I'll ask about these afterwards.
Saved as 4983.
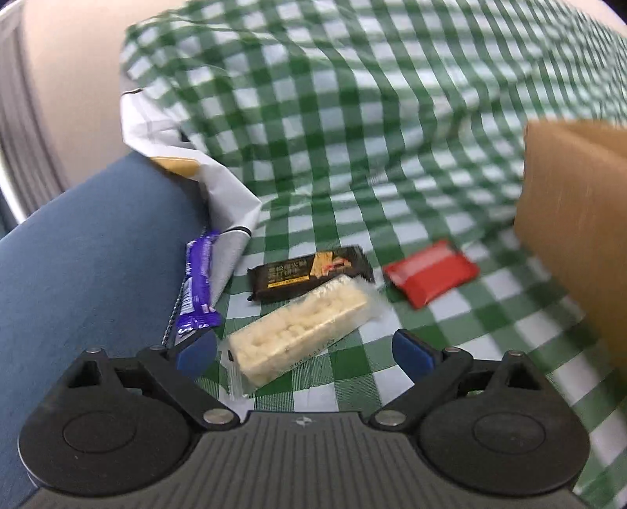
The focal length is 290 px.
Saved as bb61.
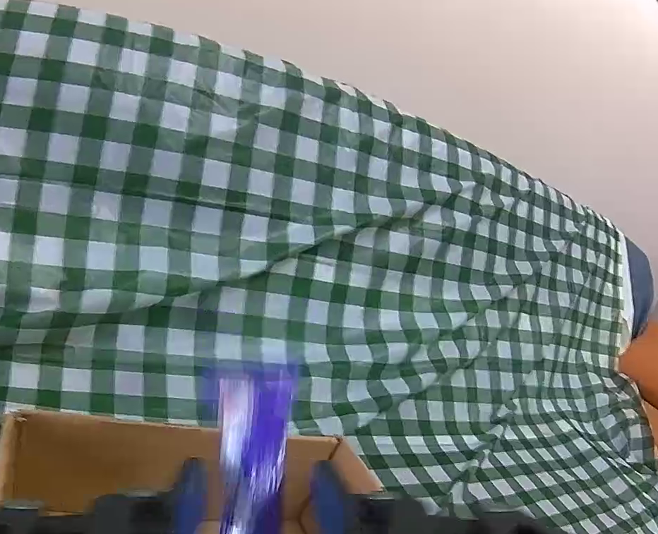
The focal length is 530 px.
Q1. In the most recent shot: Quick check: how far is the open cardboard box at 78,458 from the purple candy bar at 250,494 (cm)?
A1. 27.4

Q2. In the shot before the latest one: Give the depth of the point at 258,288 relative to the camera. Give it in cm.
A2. 26.4

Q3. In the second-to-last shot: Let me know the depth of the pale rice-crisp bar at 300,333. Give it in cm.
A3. 19.7

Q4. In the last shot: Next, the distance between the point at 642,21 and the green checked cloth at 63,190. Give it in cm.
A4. 148.2

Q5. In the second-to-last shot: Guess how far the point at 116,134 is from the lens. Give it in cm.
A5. 55.4

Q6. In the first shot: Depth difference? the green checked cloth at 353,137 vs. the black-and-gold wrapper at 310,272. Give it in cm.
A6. 14.5

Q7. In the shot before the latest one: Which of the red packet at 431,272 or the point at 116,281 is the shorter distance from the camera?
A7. point at 116,281

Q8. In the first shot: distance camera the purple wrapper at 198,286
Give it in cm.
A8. 24.2

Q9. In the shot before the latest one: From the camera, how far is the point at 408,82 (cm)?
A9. 37.8

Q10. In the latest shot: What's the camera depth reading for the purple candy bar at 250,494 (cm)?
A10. 13.3

